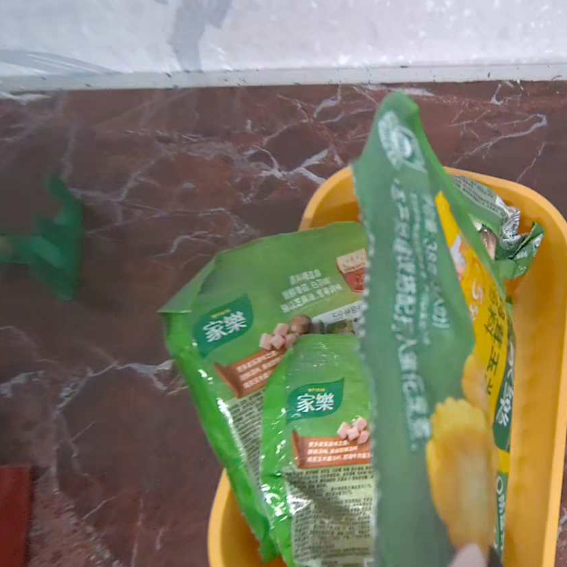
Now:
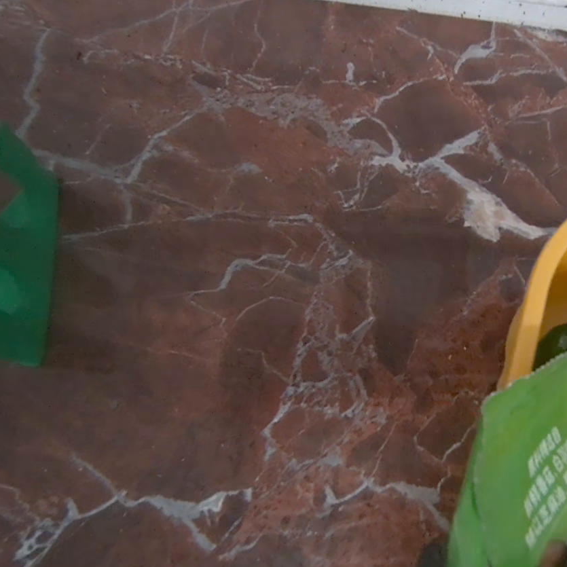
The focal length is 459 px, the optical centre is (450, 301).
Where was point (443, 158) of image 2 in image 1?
[305, 167]
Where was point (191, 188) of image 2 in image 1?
[155, 200]
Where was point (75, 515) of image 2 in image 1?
[91, 374]
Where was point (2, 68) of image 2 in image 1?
[52, 147]
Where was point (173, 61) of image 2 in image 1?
[145, 132]
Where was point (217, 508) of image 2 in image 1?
[168, 368]
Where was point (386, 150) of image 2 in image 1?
[270, 166]
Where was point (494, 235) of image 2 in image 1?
hidden
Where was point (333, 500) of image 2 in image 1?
hidden
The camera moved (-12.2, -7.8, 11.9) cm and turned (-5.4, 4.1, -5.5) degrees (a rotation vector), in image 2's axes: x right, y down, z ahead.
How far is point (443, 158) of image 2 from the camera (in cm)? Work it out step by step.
Same point in image 1: (305, 167)
Lens distortion: small, but non-square pixels can throw off triangulation
Depth ≈ 21.7 cm
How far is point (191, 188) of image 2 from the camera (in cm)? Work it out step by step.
Same point in image 1: (155, 200)
Lens distortion: small, but non-square pixels can throw off triangulation
Depth ≈ 19.6 cm
